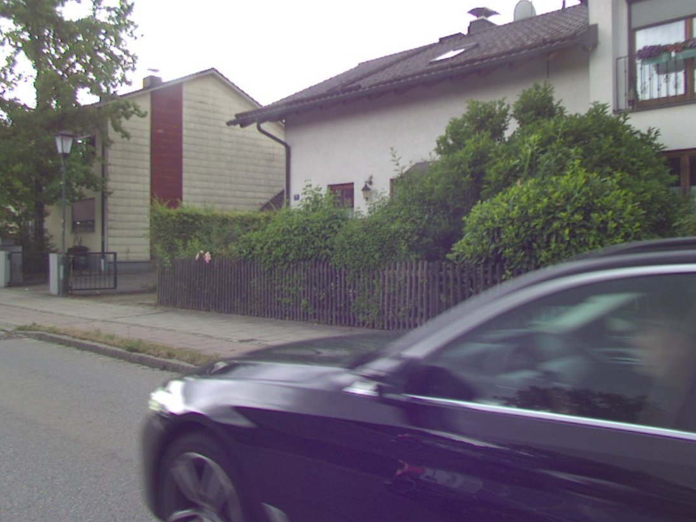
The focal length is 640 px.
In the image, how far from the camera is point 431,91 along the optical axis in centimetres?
1414

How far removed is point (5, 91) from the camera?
2113 cm

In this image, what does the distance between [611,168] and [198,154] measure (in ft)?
68.7

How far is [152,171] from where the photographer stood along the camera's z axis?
25.8 metres

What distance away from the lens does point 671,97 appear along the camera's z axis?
10.8 meters

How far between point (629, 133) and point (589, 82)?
2.64 meters

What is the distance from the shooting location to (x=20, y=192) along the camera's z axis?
21.5 m

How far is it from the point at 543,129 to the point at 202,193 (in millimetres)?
20858

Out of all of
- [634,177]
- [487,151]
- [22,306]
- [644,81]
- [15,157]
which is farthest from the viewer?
[15,157]

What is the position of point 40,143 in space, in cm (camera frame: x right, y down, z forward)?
(-1018, -377, 2092)

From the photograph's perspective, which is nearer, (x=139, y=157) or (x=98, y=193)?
(x=98, y=193)

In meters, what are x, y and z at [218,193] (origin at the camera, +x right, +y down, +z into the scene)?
(-5.74, -2.93, 28.21)

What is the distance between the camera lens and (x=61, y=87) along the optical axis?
20953 mm

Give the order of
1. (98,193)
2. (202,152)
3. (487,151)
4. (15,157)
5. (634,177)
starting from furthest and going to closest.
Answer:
1. (202,152)
2. (98,193)
3. (15,157)
4. (487,151)
5. (634,177)

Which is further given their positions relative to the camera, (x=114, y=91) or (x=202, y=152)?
(x=202, y=152)

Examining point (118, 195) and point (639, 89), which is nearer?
point (639, 89)

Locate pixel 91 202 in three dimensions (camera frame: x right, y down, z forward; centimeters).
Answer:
(-1028, -232, 2559)

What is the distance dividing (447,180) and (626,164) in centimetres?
248

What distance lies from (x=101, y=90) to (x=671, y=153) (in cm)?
1763

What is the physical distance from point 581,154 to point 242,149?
73.8ft

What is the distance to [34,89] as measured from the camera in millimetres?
21076

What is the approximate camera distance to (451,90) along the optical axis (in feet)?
45.3

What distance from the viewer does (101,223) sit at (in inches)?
980
